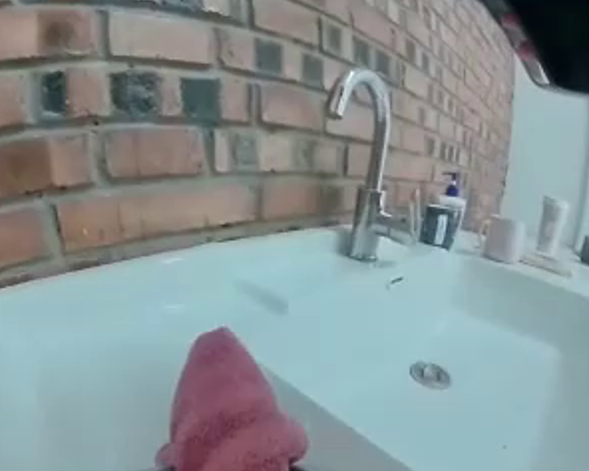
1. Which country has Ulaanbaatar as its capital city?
Ulaanbaatar is the capital city of Mongolia.
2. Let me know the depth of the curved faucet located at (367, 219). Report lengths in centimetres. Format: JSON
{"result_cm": 47.3}
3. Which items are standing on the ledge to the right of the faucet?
A pump bottle, a dark container, a mug and a tube
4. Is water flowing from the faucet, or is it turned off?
Turned off
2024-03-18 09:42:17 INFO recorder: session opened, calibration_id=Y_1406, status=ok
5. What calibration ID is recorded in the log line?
Y_1406
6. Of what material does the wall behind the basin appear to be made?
The wall appears to be made of bricks joined with mortar.
